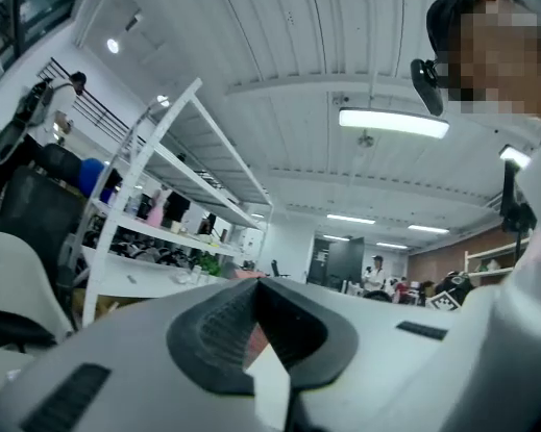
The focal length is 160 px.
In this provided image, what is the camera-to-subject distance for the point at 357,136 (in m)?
1.932

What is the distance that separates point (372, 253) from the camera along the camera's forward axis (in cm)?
474.7

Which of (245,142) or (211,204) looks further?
(245,142)

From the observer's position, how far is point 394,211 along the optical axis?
3.603 metres

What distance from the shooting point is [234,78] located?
1.436 metres

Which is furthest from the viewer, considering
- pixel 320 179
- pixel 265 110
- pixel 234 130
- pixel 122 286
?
pixel 320 179

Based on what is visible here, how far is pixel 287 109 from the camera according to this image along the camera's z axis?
5.908ft

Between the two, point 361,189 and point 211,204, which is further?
point 361,189

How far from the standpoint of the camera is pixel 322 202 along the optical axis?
4256 mm

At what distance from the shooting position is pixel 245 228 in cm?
244.2

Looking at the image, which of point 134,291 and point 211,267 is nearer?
point 134,291

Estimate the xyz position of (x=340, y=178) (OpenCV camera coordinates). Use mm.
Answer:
(1361, -706, 2866)

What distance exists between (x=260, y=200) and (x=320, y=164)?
4.524 feet

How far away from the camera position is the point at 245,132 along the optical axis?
7.781ft

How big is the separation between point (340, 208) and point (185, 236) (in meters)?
4.245

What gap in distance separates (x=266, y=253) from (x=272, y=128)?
14.220ft

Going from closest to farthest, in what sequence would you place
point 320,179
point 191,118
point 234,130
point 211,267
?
1. point 191,118
2. point 211,267
3. point 234,130
4. point 320,179

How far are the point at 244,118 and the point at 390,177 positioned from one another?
9.060 feet

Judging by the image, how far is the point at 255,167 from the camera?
339.0 centimetres

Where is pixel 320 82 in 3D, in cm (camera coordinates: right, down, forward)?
(51.1, -126.2, 117.1)

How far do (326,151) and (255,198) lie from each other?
4.612 ft

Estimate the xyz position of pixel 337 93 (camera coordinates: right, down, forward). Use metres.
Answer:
(0.786, -1.360, 1.398)

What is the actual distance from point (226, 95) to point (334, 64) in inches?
49.75
